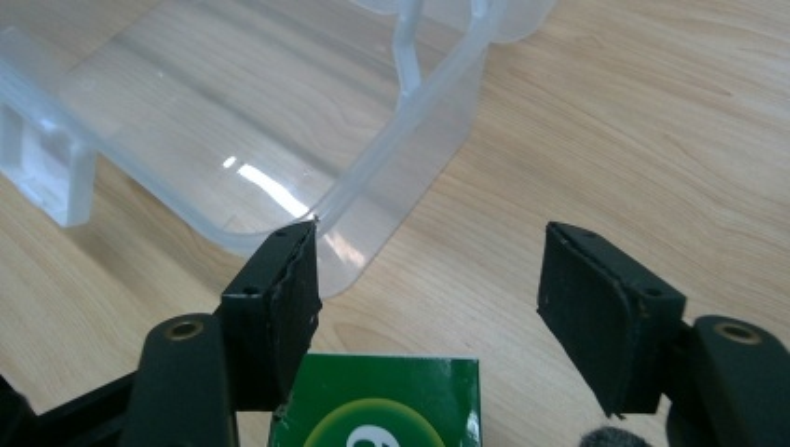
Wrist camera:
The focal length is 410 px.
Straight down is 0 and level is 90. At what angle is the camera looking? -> 25 degrees
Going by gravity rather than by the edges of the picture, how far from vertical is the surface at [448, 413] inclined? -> 87 degrees
